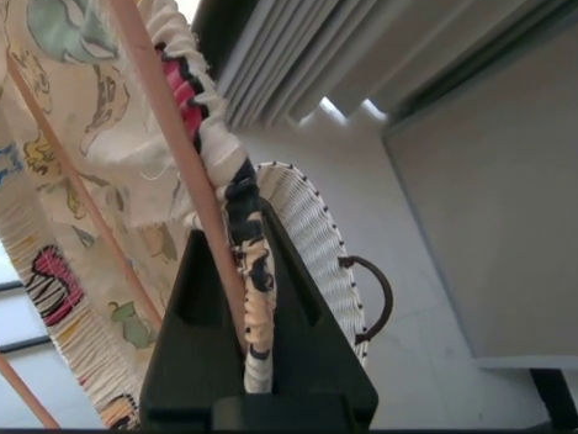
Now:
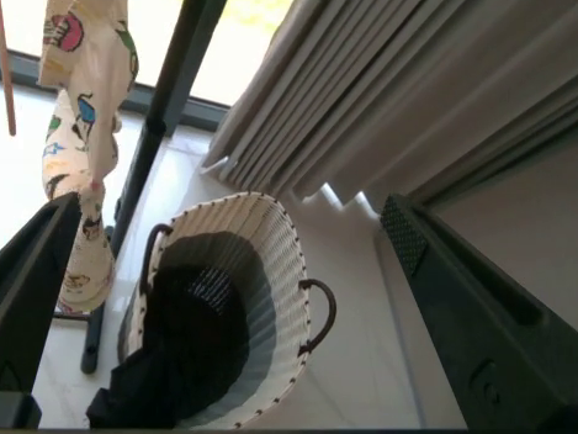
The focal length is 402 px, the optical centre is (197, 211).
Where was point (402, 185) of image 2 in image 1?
[409, 81]
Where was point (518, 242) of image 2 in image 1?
[548, 124]
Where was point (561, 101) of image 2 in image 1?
out of view
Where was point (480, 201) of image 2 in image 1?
[500, 83]
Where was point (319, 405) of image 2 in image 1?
hidden
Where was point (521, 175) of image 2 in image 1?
[550, 45]
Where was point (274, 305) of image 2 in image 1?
[309, 277]
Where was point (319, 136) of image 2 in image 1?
[314, 53]
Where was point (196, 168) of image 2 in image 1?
hidden
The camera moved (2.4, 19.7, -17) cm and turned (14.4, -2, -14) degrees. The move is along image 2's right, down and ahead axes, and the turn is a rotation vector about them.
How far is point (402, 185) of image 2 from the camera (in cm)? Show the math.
In image 1: (409, 81)
Lens distortion: small
With the camera's turn undone = (409, 81) rotated by (-14.4, 2, 14) degrees = (433, 239)
Disparity in y = 239 - 185 = 54 px
Pixels from centre = 239 - 211 = 28 px
Depth = (focal length · move down - pixels from centre · move ahead) / disparity = (402 · 19.7 - 28 · (-17)) / 54 = (7919.4 - (-476)) / 54 = 8395.4 / 54 = 155.5 cm
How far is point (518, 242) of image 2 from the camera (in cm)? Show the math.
In image 1: (548, 124)
Lens distortion: too large to triangulate
Estimated depth ≈ 130.2 cm
